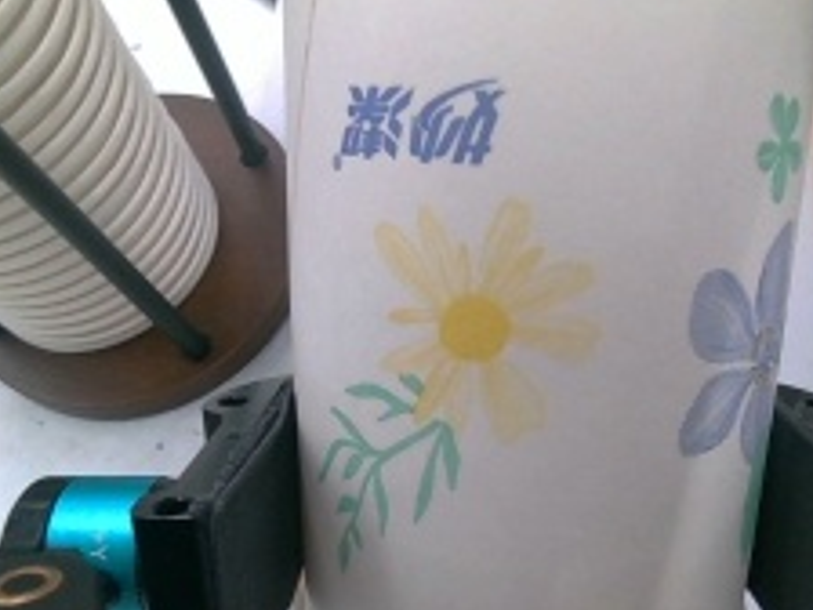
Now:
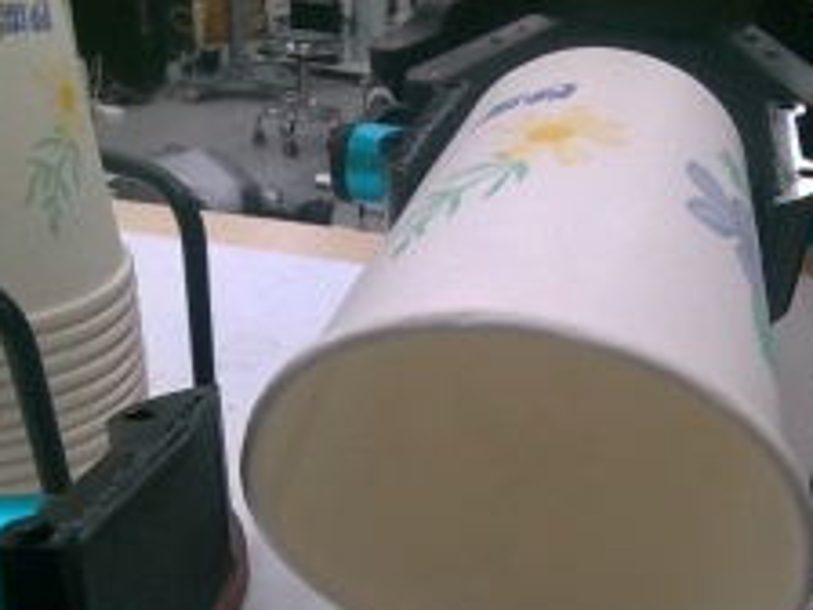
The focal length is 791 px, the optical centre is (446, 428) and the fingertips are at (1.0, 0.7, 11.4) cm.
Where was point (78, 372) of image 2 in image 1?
[24, 75]
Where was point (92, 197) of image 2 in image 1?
out of view
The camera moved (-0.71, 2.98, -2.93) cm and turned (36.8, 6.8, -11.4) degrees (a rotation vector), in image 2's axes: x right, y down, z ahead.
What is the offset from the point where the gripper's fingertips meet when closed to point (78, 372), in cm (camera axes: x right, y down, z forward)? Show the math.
Match in image 1: (24, 75)
Lens distortion: small
With the camera's turn undone = (24, 75) rotated by (-36.8, -6.8, 11.4) degrees = (-30, 516)
Disparity in y = 516 − 372 = 144 px
Pixels from centre = 516 − 428 = 88 px
Depth = (focal length × move down − pixels from centre × move ahead) ÷ disparity = (791 × 2.98 − 88 × (-2.93)) ÷ 144 = (2357.18 − (-257.84)) ÷ 144 = 2615.02 ÷ 144 = 18.2 cm
Right of the camera = (x − centre x) × depth ÷ focal length = (78 − 446) × 18.2 ÷ 791 = -8.5 cm
Down from the camera = (y − centre y) × depth ÷ focal length = (372 − 428) × 18.2 ÷ 791 = -1.3 cm
Offset = (right, down, depth) − fingertips = (-8.5, -1.3, 18.2) − (1.0, 0.7, 11.4) = (-9.5, -2.0, 6.8) cm
Between the fingers? no
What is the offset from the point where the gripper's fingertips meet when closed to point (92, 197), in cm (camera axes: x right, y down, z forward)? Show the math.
Match in image 1: out of view, so can't triangulate
Depth by eye ≈ 18.6 cm
Right of the camera = (x − centre x) × depth ÷ focal length = (92 − 446) × 18.6 ÷ 791 = -8.3 cm
Down from the camera = (y − centre y) × depth ÷ focal length = (197 − 428) × 18.6 ÷ 791 = -5.4 cm
Offset = (right, down, depth) − fingertips = (-8.3, -5.4, 18.6) − (1.0, 0.7, 11.4) = (-9.3, -6.1, 7.2) cm
Between the fingers? no
